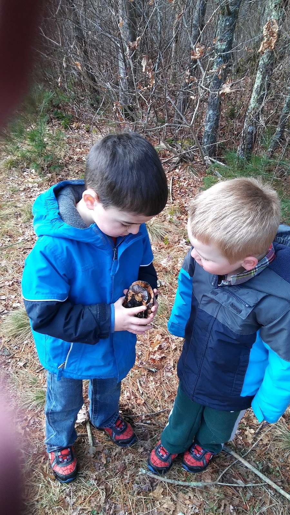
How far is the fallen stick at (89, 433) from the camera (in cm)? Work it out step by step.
Opposite edges: (87, 420), (92, 447)
Physical size ≈ 22.3 cm
Size in the image = √((92 - 87)² + (447 - 420)²) = 27 px
Focal length ≈ 300 px
Depth = focal length × physical size / size in the image = 300 × 22.3 / 27 = 247.8 cm
